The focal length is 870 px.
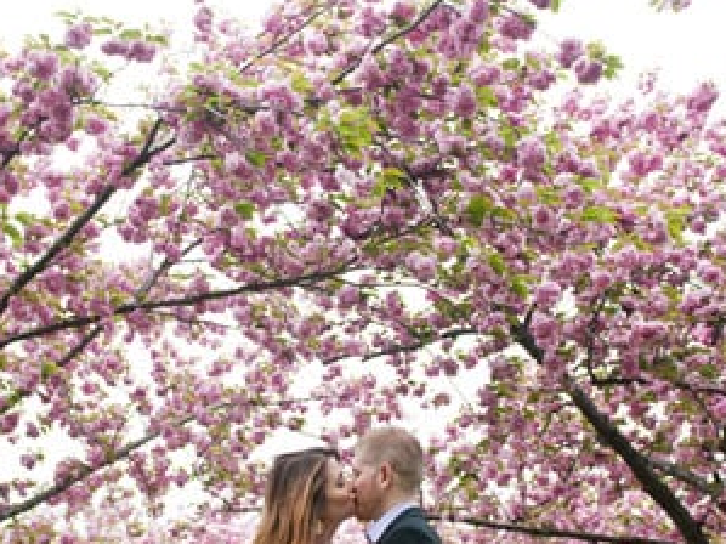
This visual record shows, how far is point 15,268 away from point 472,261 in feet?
14.2

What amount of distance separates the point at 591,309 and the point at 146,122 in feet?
10.8

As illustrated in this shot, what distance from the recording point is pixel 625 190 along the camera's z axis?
6376 mm

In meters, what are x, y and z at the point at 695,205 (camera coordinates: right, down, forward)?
(2.54, -0.51, 6.76)

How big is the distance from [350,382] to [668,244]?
4.13 meters

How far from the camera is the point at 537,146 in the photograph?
5.04 meters

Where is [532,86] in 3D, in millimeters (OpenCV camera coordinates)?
(1094, -1197, 5707)

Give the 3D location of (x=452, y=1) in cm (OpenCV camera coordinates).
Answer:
(49, -149, 487)

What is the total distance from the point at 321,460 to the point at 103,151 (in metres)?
3.49

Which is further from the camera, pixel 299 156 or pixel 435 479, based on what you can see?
pixel 435 479

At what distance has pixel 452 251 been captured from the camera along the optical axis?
5.35 m

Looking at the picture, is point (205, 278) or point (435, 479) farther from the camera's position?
point (435, 479)

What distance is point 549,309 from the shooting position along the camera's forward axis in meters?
5.90

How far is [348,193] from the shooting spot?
18.1 feet

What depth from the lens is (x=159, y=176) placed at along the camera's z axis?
5.90 metres

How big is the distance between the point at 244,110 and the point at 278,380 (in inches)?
182

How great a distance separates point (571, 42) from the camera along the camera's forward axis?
5129 millimetres

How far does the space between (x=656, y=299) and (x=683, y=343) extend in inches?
25.7

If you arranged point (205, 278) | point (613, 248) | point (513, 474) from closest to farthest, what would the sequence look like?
point (613, 248) < point (205, 278) < point (513, 474)

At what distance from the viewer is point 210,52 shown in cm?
548

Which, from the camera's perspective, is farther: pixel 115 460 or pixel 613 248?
pixel 115 460

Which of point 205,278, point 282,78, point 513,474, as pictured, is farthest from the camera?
point 513,474

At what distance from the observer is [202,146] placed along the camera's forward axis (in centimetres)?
499
